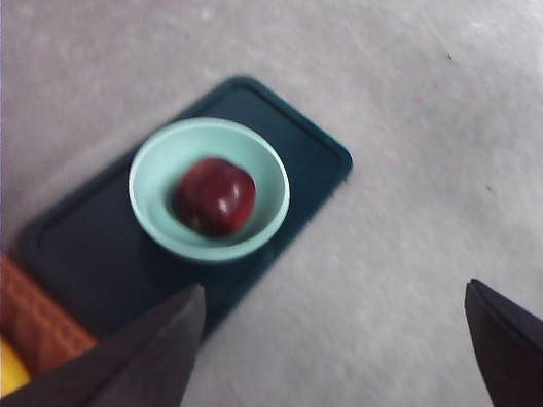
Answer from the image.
Question: Report the distance the plum lies ahead of the fingertips along the gripper's heading. Use a full sentence.
Answer: The forward distance from the fingertips along the gripper's pointing direction to the plum is 24.0 centimeters.

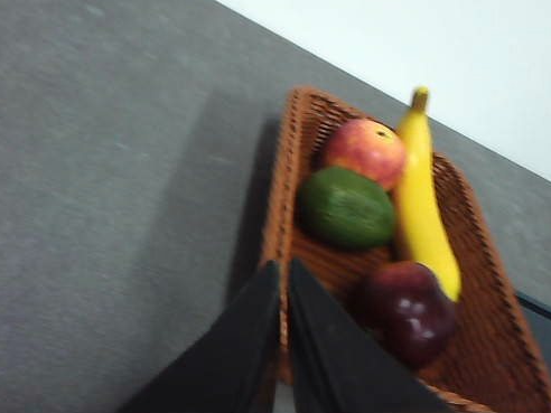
Question: Report the distance the plum lies ahead of the fingertips along the gripper's heading. Use a full sentence.
Answer: The forward distance from the fingertips along the gripper's pointing direction to the plum is 13.8 centimeters.

